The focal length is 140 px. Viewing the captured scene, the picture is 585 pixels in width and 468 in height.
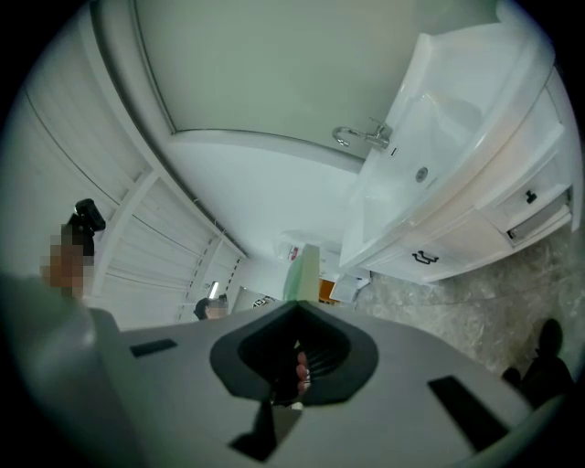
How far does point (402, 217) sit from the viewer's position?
0.326 meters

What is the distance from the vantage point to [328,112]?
2.114 ft

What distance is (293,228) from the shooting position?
5.401 feet

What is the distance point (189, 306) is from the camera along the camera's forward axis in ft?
7.145

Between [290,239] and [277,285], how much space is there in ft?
6.047

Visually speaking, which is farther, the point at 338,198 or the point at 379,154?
the point at 338,198

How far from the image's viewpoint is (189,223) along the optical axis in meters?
1.938

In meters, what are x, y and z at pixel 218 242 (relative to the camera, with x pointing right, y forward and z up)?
(-1.520, 2.573, -0.208)

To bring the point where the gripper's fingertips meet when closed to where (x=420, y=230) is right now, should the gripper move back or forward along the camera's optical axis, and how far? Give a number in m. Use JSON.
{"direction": "forward", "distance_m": 0.233}

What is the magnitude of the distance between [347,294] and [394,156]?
205.1 centimetres

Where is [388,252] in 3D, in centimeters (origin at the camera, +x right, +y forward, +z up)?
(39.9, 52.1, -8.7)

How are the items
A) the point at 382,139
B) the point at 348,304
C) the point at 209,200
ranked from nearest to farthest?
1. the point at 382,139
2. the point at 209,200
3. the point at 348,304

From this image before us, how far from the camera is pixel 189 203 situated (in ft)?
5.214

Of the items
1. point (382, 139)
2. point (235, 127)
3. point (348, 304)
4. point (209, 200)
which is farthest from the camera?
point (348, 304)

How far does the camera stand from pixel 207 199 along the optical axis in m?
1.651

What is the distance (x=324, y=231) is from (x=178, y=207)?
2.041 metres

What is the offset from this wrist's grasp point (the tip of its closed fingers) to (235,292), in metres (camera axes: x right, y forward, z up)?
(-1.519, 3.134, -1.515)

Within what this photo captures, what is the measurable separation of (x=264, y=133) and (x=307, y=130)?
32.0 centimetres

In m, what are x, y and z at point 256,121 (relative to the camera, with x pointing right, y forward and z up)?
(-0.266, 0.793, 0.778)

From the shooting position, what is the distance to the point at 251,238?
2.405 metres

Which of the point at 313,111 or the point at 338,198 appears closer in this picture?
the point at 313,111

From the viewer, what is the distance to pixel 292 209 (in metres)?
1.348

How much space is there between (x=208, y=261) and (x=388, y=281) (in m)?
2.996

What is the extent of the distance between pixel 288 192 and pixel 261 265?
269.7 cm

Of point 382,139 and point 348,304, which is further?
point 348,304

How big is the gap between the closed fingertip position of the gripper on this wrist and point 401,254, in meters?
0.611

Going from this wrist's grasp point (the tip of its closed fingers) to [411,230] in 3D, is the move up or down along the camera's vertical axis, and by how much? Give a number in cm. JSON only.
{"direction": "up", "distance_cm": 5.8}
